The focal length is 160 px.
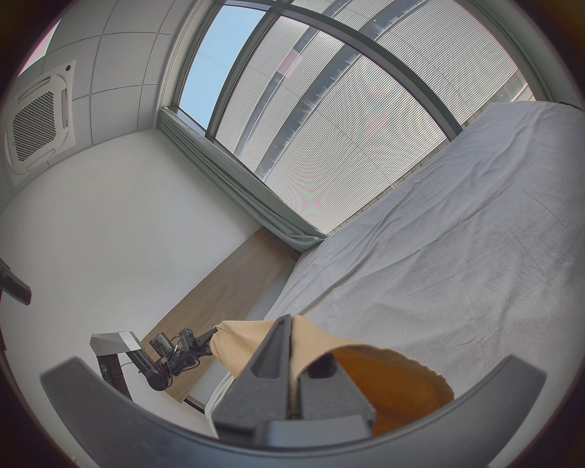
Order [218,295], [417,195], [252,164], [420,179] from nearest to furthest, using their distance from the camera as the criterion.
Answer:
[417,195], [420,179], [218,295], [252,164]

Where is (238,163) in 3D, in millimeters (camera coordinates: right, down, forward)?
(-533, -703, 1443)

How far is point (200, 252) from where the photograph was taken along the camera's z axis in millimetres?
1097

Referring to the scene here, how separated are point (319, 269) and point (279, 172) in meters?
0.889

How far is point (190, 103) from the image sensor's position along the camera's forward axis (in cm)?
137.1

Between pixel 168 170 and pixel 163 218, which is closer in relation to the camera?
pixel 163 218

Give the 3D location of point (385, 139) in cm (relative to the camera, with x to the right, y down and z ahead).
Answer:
(64.1, -64.8, 88.2)

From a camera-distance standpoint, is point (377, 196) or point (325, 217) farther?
point (325, 217)

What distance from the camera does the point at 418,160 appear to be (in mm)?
846

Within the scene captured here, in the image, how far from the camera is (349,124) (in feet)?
3.059

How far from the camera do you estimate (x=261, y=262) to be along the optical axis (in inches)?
51.55

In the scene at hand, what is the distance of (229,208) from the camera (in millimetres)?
1490

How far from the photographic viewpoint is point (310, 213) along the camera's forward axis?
1389 millimetres

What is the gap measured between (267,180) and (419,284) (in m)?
1.375

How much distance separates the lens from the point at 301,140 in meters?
1.124

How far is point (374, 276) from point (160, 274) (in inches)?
47.96

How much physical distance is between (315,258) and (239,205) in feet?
3.135

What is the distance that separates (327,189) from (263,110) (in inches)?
34.06

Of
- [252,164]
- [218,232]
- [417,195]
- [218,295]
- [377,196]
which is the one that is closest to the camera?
[417,195]

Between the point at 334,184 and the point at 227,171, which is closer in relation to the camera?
the point at 334,184

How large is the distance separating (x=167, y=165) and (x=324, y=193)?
5.346ft

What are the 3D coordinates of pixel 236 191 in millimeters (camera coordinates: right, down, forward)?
(-521, -399, 1408)

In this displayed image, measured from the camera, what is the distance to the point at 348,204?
1.215 metres
